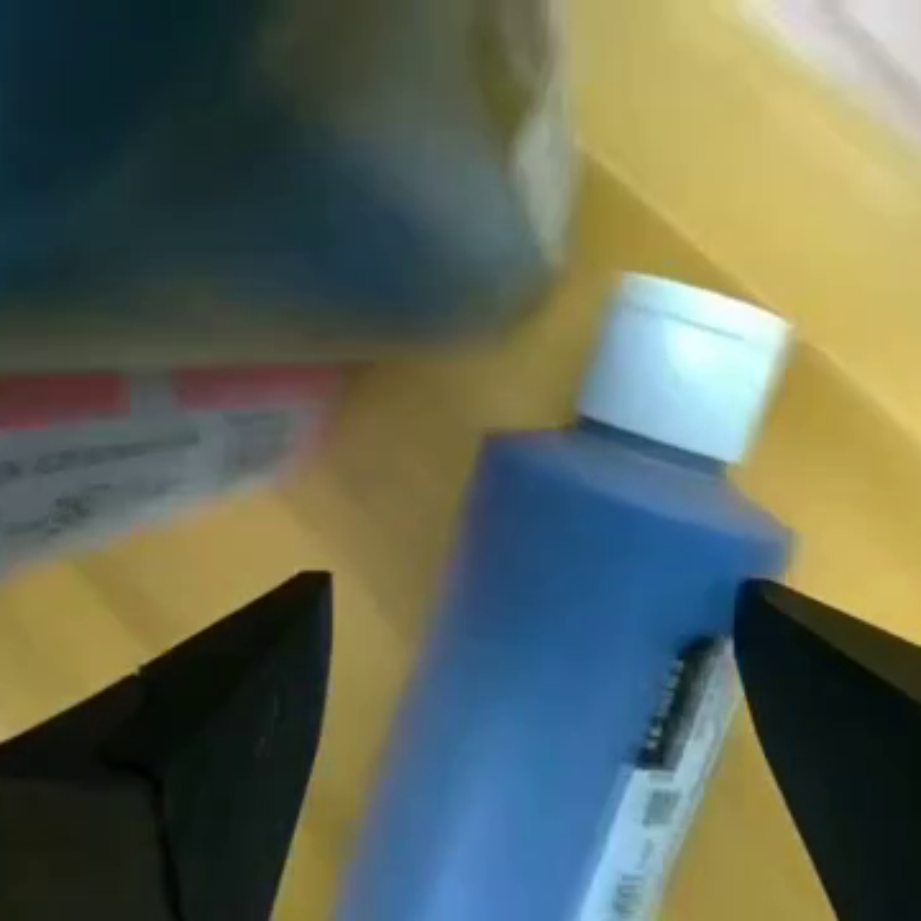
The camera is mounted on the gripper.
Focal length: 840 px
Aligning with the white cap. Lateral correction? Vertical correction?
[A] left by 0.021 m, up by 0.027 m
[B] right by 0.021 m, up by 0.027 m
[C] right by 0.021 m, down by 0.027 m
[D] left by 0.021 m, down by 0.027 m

[B] right by 0.021 m, up by 0.027 m

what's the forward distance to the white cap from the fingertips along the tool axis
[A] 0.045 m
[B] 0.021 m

[B] 0.021 m

